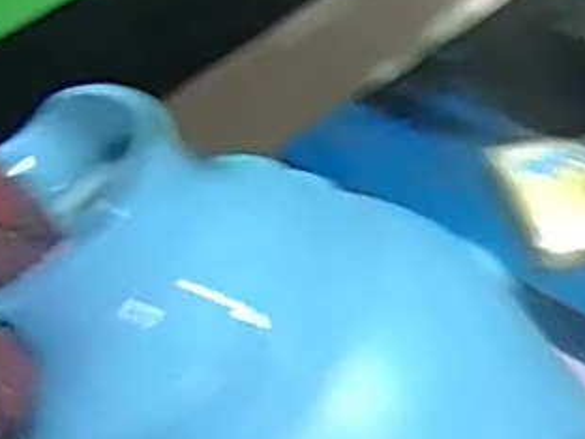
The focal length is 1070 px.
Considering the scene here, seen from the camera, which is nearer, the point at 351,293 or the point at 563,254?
the point at 351,293

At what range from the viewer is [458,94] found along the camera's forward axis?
0.78 meters

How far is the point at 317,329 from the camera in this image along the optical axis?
0.26 metres

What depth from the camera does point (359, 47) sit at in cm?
113.3

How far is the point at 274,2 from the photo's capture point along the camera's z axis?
982 millimetres

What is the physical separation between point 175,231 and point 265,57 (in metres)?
0.82

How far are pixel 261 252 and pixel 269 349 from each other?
0.02 m

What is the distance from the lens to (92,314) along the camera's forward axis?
24.7 cm

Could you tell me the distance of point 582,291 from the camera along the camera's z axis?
62.8 centimetres

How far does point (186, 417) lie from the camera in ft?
0.80

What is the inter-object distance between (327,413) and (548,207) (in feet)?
1.38

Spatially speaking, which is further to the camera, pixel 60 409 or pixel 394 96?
pixel 394 96

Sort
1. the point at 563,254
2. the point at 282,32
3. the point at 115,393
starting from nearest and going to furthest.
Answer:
the point at 115,393
the point at 563,254
the point at 282,32

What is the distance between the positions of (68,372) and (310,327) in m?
0.06

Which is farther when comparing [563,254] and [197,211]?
[563,254]

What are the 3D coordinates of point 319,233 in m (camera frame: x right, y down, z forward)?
(0.007, 0.004, 0.269)

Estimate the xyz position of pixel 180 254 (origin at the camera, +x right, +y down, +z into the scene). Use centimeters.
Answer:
(-2.6, 0.8, 25.3)

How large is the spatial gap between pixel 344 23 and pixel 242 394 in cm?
87.3

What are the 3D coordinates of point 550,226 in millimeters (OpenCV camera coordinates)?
(153, 4, 635)

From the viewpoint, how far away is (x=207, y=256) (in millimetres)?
254

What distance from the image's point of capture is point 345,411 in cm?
25.7

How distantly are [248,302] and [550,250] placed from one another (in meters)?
0.41

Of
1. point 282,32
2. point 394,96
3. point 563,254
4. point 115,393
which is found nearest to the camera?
point 115,393
